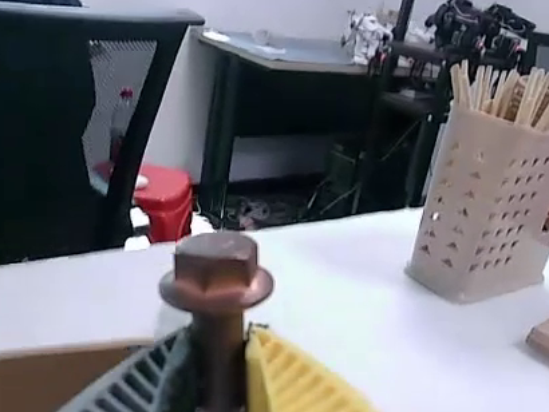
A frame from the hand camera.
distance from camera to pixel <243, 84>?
Depth: 211.0 centimeters.
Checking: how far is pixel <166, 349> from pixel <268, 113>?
Just about 211.8 centimeters.
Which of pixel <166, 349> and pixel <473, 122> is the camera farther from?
Pixel <473, 122> is the more distant one.
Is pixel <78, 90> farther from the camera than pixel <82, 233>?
No
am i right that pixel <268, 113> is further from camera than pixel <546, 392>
Yes
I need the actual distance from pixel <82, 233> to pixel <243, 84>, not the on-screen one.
About 143.3 centimeters apart.
